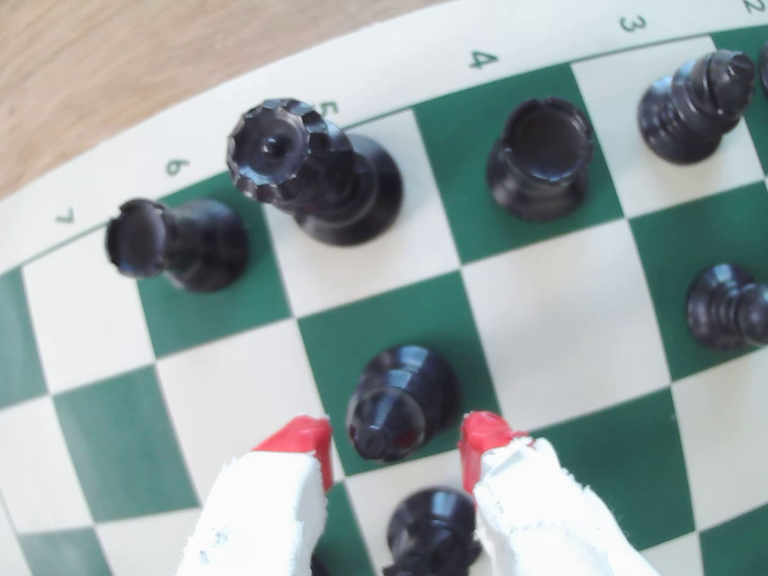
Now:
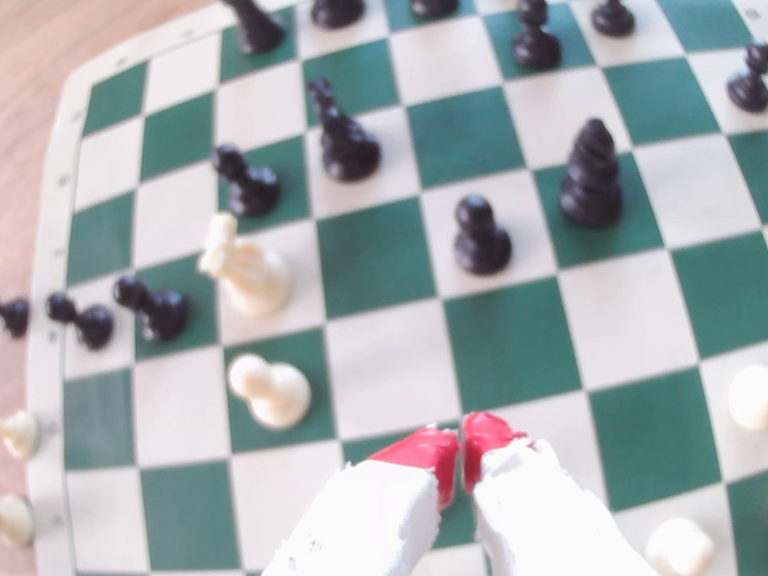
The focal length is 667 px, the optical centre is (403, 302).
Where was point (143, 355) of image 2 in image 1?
out of view
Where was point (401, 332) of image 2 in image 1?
out of view
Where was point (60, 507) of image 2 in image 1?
out of view
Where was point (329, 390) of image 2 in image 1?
out of view
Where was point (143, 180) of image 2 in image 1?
[98, 515]
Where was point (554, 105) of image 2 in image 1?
[740, 416]
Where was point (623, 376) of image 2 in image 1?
out of view
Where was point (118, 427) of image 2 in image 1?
out of view
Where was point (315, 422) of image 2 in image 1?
out of view
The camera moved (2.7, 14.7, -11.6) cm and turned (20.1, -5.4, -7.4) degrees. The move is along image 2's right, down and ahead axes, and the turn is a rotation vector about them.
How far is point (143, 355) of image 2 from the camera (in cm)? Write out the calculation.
Match in image 1: out of view, so can't triangulate
Depth by eye ≈ 22.0 cm
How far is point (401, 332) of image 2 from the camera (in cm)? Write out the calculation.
Match in image 1: out of view, so can't triangulate
Depth by eye ≈ 20.3 cm
